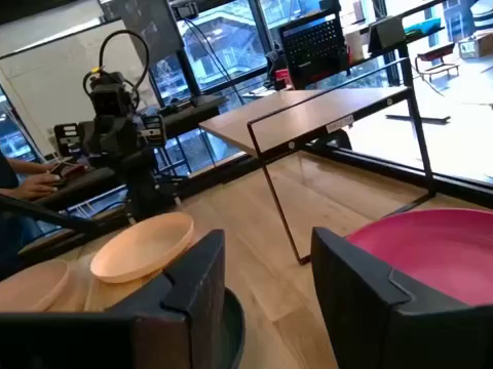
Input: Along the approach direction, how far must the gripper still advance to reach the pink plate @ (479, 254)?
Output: About 16.9 centimetres.
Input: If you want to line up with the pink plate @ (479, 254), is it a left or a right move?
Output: Looks like right.
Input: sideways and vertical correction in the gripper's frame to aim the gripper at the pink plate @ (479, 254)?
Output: Move 21.2 centimetres to the right and 11.2 centimetres down.
